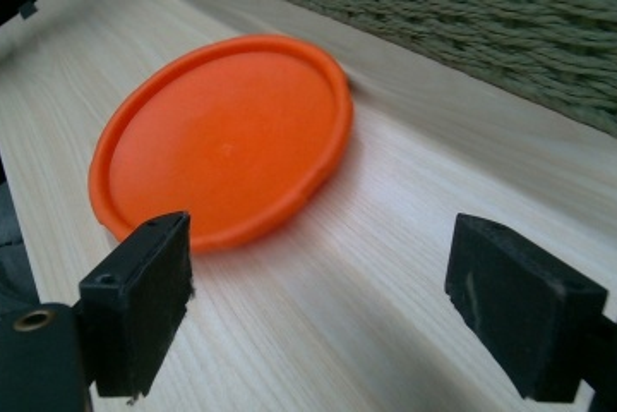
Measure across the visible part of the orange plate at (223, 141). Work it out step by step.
Real size ≈ 14.8 cm
Edges: (95, 209), (345, 84)
Apparent size = sqrt((345 - 95)^2 + (209 - 84)^2) = 280 px
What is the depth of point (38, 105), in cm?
33.5
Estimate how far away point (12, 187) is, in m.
0.28
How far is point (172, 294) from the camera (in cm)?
8.4
